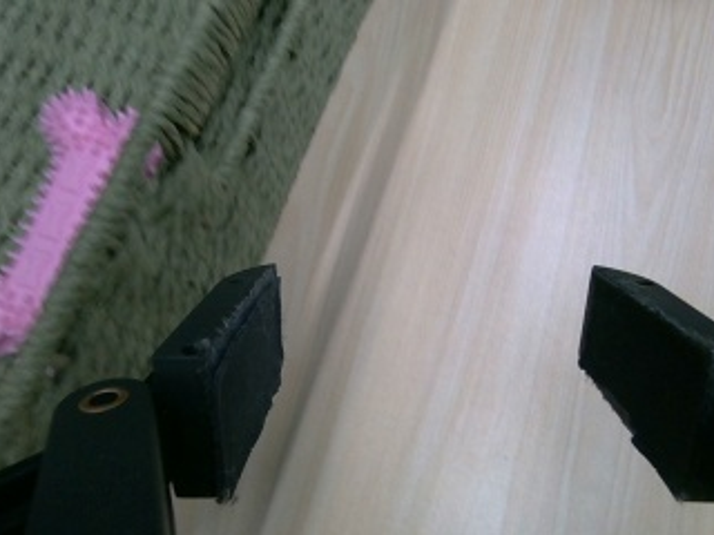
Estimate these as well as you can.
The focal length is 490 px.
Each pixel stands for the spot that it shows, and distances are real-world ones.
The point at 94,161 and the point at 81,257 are 11.5 cm apart.
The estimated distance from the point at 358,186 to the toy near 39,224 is 13.3 cm.
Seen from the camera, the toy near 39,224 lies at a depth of 19.8 cm.
